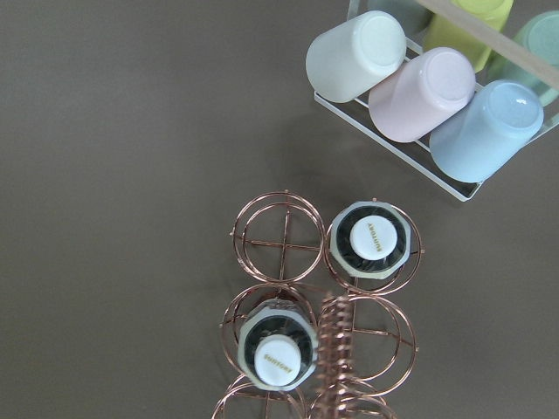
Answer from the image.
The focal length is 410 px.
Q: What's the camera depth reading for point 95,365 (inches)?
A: 17.5in
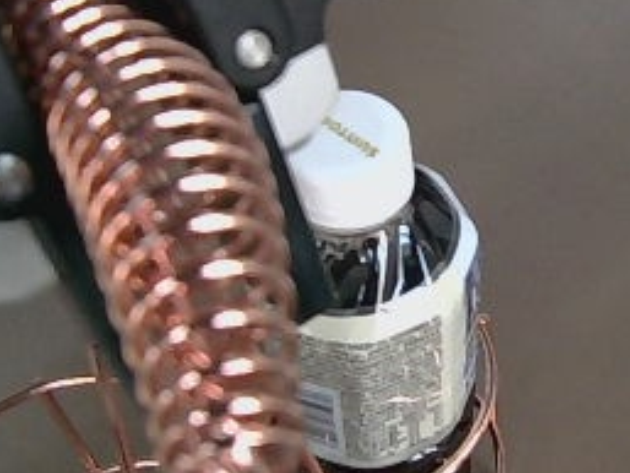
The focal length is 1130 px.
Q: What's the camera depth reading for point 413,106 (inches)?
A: 21.8in
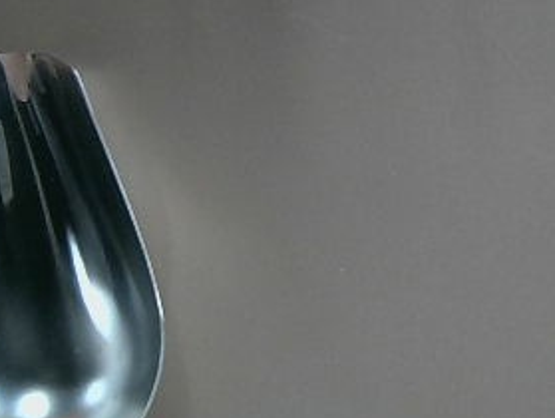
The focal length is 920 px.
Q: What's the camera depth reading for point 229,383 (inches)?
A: 13.3in
